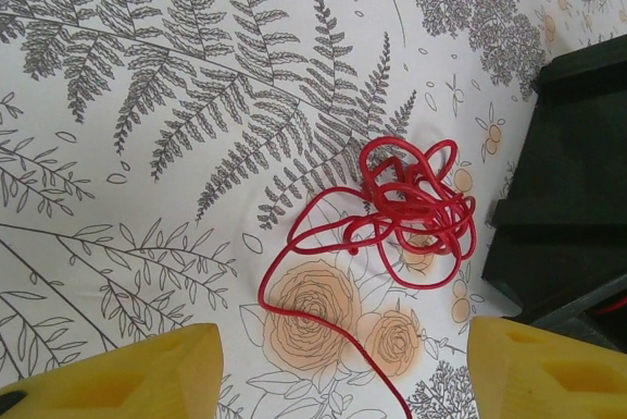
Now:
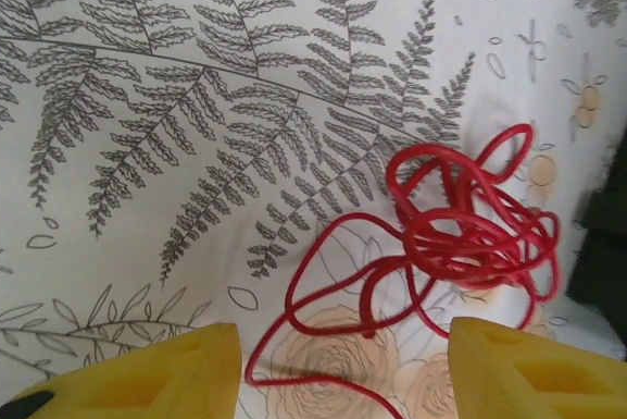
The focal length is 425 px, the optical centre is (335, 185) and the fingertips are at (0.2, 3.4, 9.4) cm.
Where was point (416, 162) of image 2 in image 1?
[380, 153]
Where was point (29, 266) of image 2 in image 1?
[107, 195]
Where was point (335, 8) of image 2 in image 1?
[325, 47]
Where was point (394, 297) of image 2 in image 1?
[360, 260]
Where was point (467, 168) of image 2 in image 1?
[417, 157]
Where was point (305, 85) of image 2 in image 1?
[304, 95]
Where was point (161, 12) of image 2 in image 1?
[213, 33]
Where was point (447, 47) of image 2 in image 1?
[398, 84]
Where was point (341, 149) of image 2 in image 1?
[326, 144]
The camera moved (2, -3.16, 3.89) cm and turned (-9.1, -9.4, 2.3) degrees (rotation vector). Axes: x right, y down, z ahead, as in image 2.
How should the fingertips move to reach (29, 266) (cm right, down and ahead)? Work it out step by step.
Match in image 1: (107, 195)
Lens distortion: small
With the camera's turn undone = (107, 195) rotated by (9.1, 9.4, -2.3) degrees = (188, 136)
Disparity in x = 188 - 29 = 159 px
Pixels from centre = 188 - 335 = -147 px
Depth = (focal length × move right - pixels from centre × move ahead) / disparity = (425 × 2 - (-147) × 3.89) / 159 = (850 - (-571.83)) / 159 = 1421.83 / 159 = 8.9 cm
Right of the camera = (x - centre x) × depth / focal length = (29 - 335) × 8.9 / 425 = -6.4 cm
Down from the camera = (y - centre y) × depth / focal length = (266 - 185) × 8.9 / 425 = 1.7 cm
From the fingertips = (right, down, depth) - fingertips = (-6.4, 1.7, 8.9) - (0.2, 3.4, 9.4) = (-6.6, -1.7, -0.5) cm
If I closed now, would that point be between the fingertips? no
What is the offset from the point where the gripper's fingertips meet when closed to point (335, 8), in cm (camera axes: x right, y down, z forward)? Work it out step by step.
Match in image 1: (325, 47)
Lens distortion: small
With the camera's turn undone = (325, 47) rotated by (9.1, 9.4, -2.3) degrees = (390, -35)
Disparity in x = 390 - 335 = 55 px
Pixels from centre = 390 - 335 = 55 px
Depth = (focal length × move right - pixels from centre × move ahead) / disparity = (425 × 2 - 55 × 3.89) / 55 = (850 - 213.95) / 55 = 636.05 / 55 = 11.6 cm
Right of the camera = (x - centre x) × depth / focal length = (335 - 335) × 11.6 / 425 = 0.0 cm
Down from the camera = (y - centre y) × depth / focal length = (8 - 185) × 11.6 / 425 = -4.8 cm
From the fingertips = (right, down, depth) - fingertips = (0.0, -4.8, 11.6) - (0.2, 3.4, 9.4) = (-0.2, -8.2, 2.2) cm
If I closed now, would that point be between the fingertips? no
